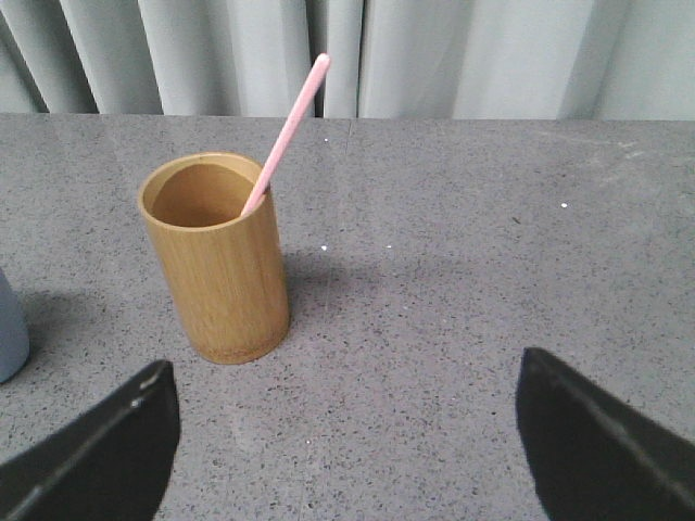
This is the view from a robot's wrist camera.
- closer: point 554,185 or the yellow-brown bamboo holder seen at 218,262: the yellow-brown bamboo holder seen at 218,262
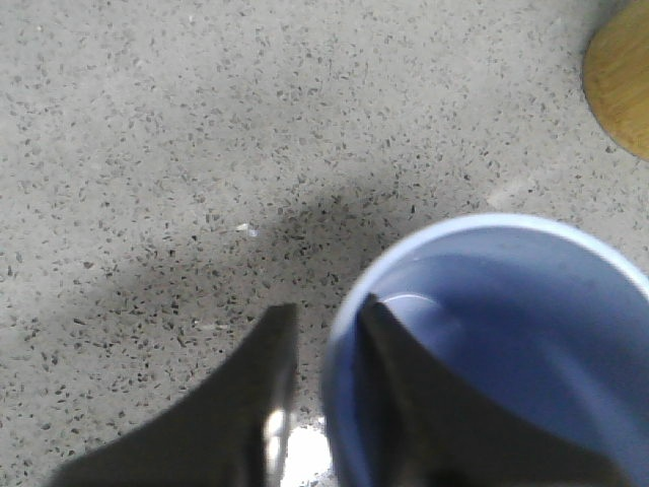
- closer: point 106,47 or the cup seen at 508,346: the cup seen at 508,346
